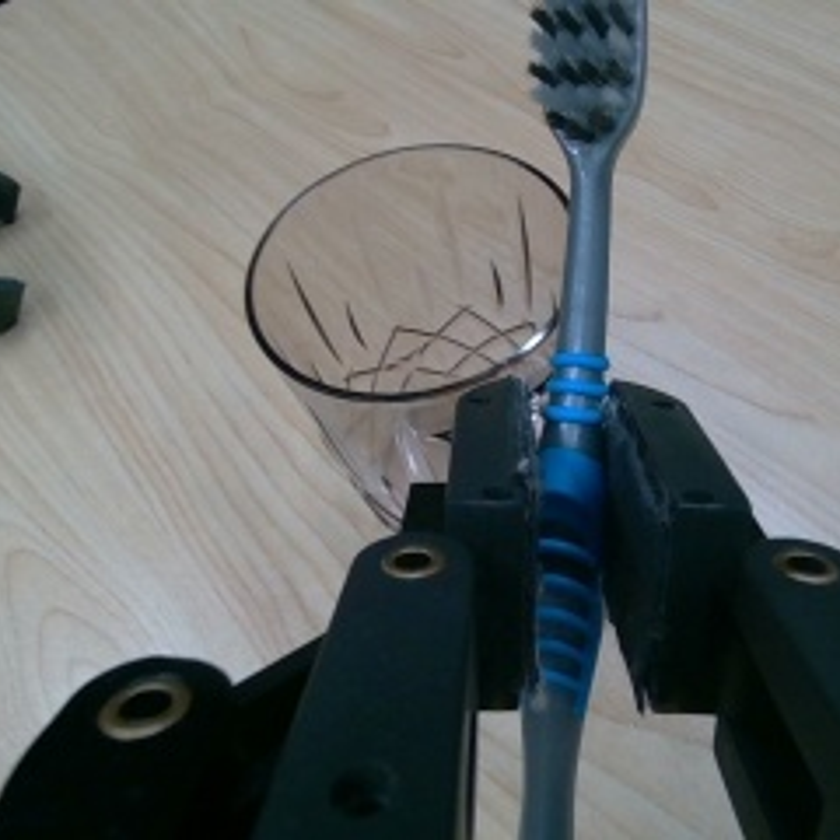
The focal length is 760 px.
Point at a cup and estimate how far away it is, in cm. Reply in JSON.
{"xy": [404, 274], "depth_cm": 22.2}
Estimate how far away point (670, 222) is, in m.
0.31
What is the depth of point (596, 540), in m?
0.10
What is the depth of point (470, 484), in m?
0.08
